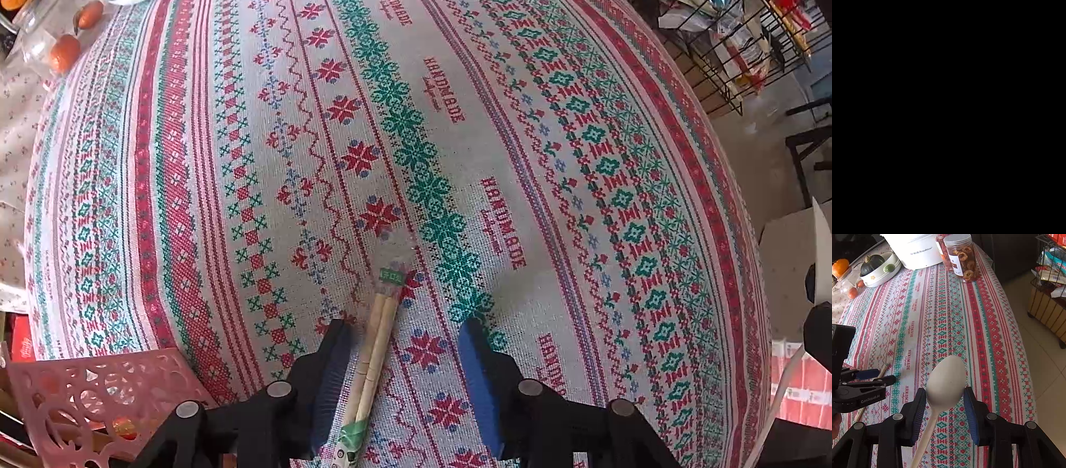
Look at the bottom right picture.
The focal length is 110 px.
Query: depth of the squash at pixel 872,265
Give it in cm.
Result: 34.3
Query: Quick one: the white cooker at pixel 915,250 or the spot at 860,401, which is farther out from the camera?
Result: white cooker at pixel 915,250
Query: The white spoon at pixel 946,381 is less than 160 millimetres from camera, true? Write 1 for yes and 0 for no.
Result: 1
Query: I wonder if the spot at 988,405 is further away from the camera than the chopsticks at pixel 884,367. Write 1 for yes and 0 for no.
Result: 0
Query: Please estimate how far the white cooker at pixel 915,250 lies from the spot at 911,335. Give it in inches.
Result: 10.2
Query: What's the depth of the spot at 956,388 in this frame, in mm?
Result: 111
